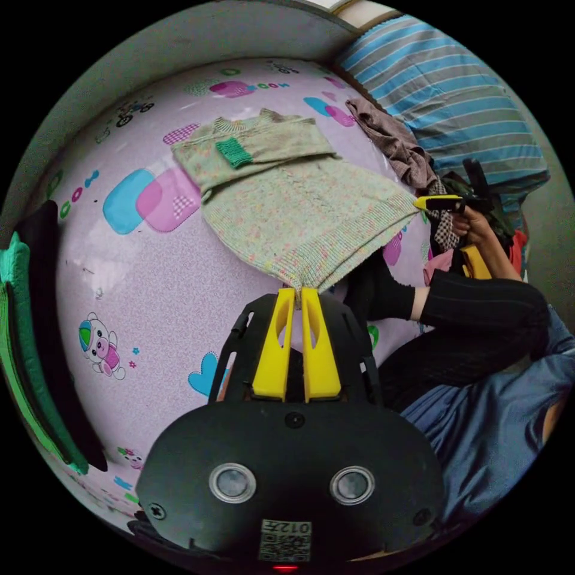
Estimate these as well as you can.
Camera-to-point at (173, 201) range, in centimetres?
23.4
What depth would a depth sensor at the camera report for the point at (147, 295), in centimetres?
22.5
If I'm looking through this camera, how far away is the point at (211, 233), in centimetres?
26.5
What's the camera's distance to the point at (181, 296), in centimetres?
24.9
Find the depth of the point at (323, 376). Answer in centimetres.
6.7
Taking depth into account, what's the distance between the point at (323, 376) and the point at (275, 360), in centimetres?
2.3
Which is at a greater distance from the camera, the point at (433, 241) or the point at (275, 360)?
point at (433, 241)
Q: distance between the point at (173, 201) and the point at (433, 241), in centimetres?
93.0
